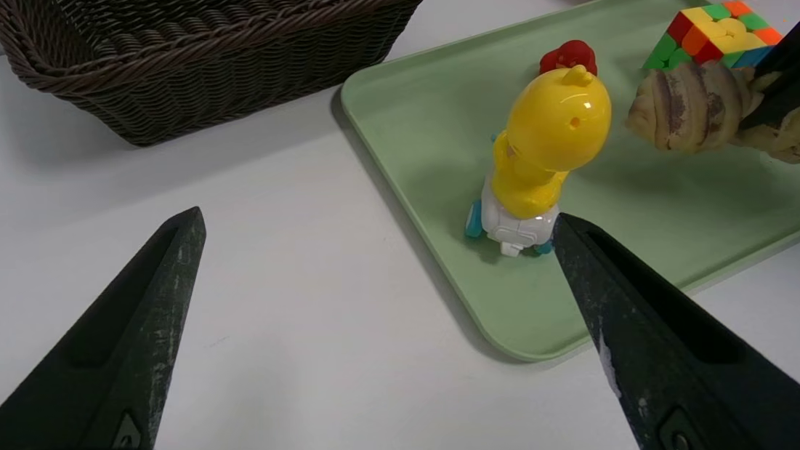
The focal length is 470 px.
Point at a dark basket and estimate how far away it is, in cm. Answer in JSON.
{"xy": [196, 41], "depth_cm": 27.9}
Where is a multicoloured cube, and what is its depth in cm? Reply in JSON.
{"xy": [712, 29], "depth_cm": 35.0}
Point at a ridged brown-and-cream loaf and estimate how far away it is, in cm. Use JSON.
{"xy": [690, 106], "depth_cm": 29.3}
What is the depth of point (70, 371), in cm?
7.1
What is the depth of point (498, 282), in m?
0.304
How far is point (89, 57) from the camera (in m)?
0.384
